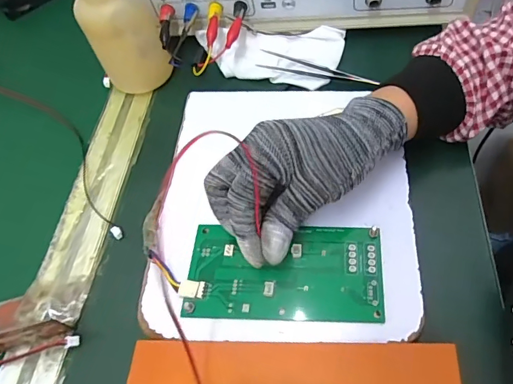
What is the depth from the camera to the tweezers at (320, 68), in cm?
40.3
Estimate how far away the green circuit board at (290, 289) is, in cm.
28.8
